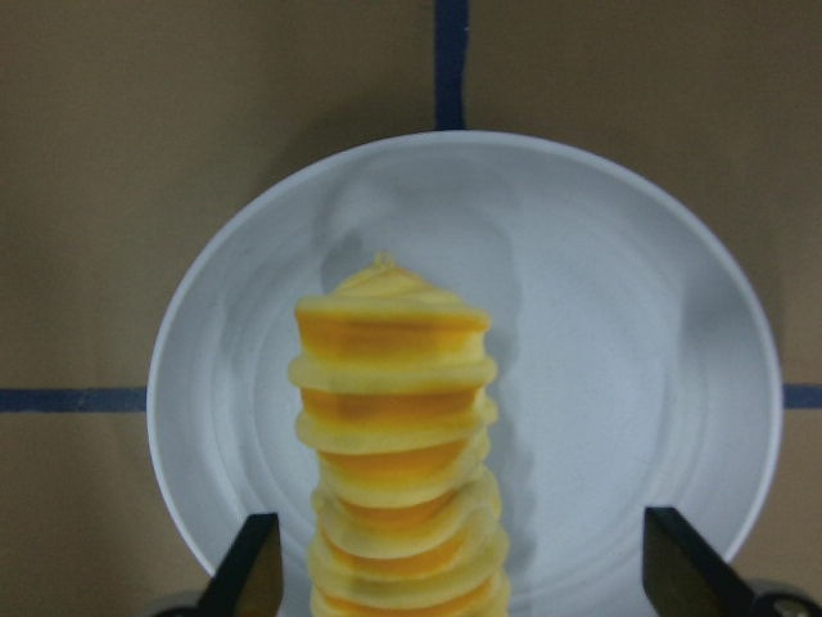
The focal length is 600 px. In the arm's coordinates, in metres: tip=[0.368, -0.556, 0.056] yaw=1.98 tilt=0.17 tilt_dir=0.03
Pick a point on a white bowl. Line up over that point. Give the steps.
White bowl: pixel (637, 392)
Where the gripper would land: (457, 489)
Error right in the image ≈ 0.063 m
Error up in the image ≈ 0.013 m
Image right, in the arm's axes = (cos(yaw), sin(yaw)) = (cos(1.98), sin(1.98)) = (-0.398, 0.917)
Image up, in the arm's axes = (-sin(yaw), cos(yaw)) = (-0.917, -0.398)
Move = error right * image right + error up * image up = 0.063 * (-0.398, 0.917) + 0.013 * (-0.917, -0.398) = (-0.037, 0.053) m
New position = tip + move = (0.368, -0.556) + (-0.037, 0.053) = (0.331, -0.503) m
Length of the move = sqrt((-0.037)^2 + 0.053^2) = 0.065 m
Lined up before the move (within 0.02 m)? 0.065 >= 0.02, so no
